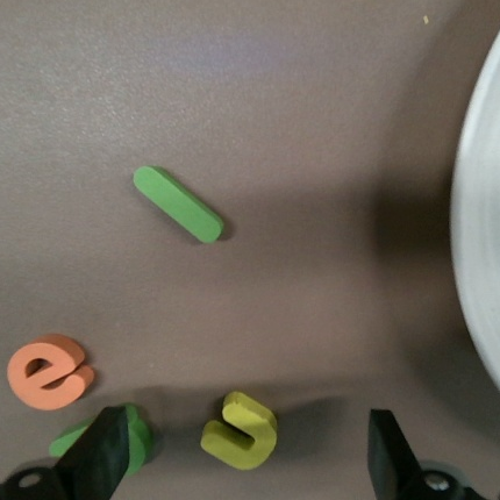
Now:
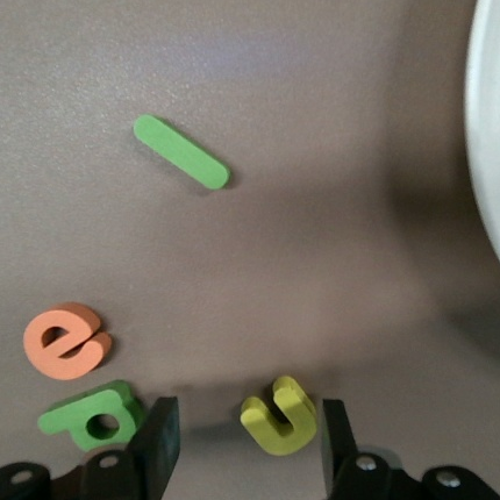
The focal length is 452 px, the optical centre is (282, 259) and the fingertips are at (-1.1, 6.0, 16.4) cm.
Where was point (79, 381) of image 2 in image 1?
[59, 412]
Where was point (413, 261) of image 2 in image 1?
[384, 299]
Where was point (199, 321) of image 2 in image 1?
[181, 361]
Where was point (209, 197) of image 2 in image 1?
[201, 246]
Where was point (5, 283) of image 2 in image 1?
out of view
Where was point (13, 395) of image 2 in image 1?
out of view
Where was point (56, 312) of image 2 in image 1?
[41, 344]
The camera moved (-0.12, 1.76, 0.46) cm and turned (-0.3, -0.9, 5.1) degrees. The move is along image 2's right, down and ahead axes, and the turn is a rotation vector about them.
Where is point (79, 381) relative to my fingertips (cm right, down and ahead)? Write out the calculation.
Same point in image 1: (59, 412)
Lens distortion: small
With the camera's turn undone = (59, 412) rotated by (0.3, 0.9, -5.1) degrees = (82, 427)
Shift in y = 427 − 381 = 46 px
Pixels from centre = 427 − 259 = 168 px
Depth = (focal length × move down − pixels from centre × move ahead) ÷ shift = (452 × 1.76 − 168 × 0.46) ÷ 46 = (795.52 − 77.28) ÷ 46 = 718.24 ÷ 46 = 15.6 cm
Right of the camera = (x − centre x) × depth ÷ focal length = (79 − 282) × 15.6 ÷ 452 = -7.0 cm
Down from the camera = (y − centre y) × depth ÷ focal length = (381 − 259) × 15.6 ÷ 452 = 4.2 cm
From the fingertips = (right, down, depth) − fingertips = (-7.0, 4.2, 15.6) − (-1.1, 6.0, 16.4) = (-5.9, -1.8, -0.8) cm
Between the fingers? no
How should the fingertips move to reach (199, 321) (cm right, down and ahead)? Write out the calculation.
Same point in image 1: (181, 361)
Lens distortion: small
With the camera's turn undone = (181, 361) rotated by (0.3, 0.9, -5.1) degrees = (198, 366)
Shift in y = 366 − 321 = 45 px
Pixels from centre = 366 − 259 = 107 px
Depth = (focal length × move down − pixels from centre × move ahead) ÷ shift = (452 × 1.76 − 107 × 0.46) ÷ 45 = (795.52 − 49.22) ÷ 45 = 746.3 ÷ 45 = 16.6 cm
Right of the camera = (x − centre x) × depth ÷ focal length = (199 − 282) × 16.6 ÷ 452 = -3.0 cm
Down from the camera = (y − centre y) × depth ÷ focal length = (321 − 259) × 16.6 ÷ 452 = 2.3 cm
From the fingertips = (right, down, depth) − fingertips = (-3.0, 2.3, 16.6) − (-1.1, 6.0, 16.4) = (-1.9, -3.7, 0.2) cm
Between the fingers? no
